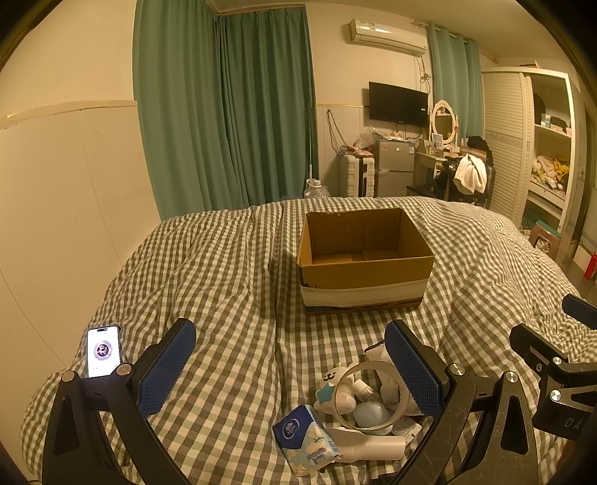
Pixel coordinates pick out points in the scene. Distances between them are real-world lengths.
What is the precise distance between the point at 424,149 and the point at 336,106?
1.048 m

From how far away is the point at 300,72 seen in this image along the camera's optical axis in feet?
5.984

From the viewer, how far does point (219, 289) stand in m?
0.378

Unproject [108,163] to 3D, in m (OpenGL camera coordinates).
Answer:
(-0.560, 0.285, -0.500)

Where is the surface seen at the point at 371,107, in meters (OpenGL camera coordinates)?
(0.841, 1.528, -1.905)

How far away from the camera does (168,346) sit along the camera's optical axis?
8.1 cm

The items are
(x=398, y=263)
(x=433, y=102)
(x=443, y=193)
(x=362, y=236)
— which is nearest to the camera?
(x=398, y=263)

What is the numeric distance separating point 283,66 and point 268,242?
2.277 m

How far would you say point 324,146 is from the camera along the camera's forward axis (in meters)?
2.208

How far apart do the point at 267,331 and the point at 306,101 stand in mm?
2402

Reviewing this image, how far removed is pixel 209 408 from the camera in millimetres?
191

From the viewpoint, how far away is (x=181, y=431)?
155 millimetres

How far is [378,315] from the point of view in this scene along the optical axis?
0.362 metres

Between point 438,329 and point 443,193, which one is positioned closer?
point 438,329

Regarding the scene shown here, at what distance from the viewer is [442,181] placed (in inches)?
57.09

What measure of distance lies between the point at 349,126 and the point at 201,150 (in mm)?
1505

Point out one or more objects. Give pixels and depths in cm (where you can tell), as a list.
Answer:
- open cardboard box (363, 257)
- phone (102, 351)
- tissue pack (306, 440): 17.1 cm
- checked bed (231, 283): 39.4 cm
- tape ring (369, 395)
- white tube (373, 446)

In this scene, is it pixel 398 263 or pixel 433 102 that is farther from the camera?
pixel 433 102
